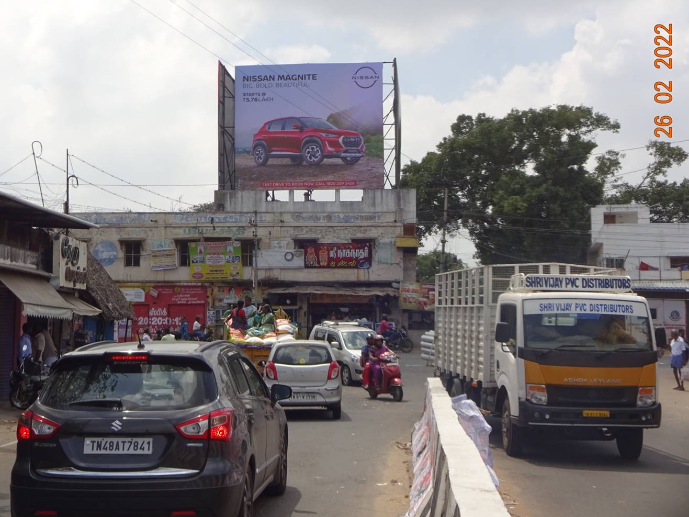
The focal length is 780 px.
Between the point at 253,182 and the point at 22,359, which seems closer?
the point at 22,359

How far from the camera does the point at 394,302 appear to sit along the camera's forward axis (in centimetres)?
4396

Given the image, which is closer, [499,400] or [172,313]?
[499,400]

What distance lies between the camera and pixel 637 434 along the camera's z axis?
10.9 metres

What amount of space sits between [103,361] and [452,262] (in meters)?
61.6

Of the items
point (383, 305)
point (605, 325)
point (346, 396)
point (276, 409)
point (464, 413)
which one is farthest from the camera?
point (383, 305)

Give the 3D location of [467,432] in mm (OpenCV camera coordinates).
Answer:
(1438, 2034, 9067)

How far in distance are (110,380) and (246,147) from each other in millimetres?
40436

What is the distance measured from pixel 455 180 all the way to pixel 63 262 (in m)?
32.9

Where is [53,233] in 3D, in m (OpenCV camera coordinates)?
(-7.49, -0.65, 19.96)

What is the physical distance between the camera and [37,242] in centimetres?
1903

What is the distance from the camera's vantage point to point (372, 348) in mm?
19030

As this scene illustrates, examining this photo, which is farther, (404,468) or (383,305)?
(383,305)

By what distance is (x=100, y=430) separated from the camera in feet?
17.7

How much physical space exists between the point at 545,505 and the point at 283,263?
1464 inches

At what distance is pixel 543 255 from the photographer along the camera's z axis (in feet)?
153

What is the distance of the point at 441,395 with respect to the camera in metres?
10.5

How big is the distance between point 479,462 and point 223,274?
3969 cm

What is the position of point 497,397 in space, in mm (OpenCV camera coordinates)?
(2403, 2185, 12151)

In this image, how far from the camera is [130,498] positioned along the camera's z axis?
17.3ft

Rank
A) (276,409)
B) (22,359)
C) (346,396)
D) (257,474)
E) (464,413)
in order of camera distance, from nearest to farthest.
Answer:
1. (257,474)
2. (276,409)
3. (464,413)
4. (22,359)
5. (346,396)

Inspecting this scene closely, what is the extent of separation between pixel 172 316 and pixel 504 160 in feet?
72.0

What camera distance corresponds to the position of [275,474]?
778cm
